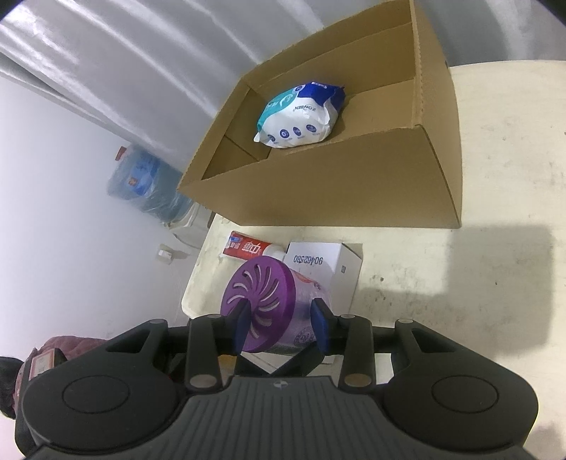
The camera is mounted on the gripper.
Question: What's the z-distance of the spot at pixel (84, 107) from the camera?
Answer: around 683 mm

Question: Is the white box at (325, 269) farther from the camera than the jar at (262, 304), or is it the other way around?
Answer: the white box

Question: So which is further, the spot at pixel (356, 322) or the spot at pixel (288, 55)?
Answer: the spot at pixel (288, 55)

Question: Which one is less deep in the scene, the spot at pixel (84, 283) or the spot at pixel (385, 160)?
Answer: the spot at pixel (385, 160)

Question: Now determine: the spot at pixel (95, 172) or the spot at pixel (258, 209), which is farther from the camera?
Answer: the spot at pixel (95, 172)

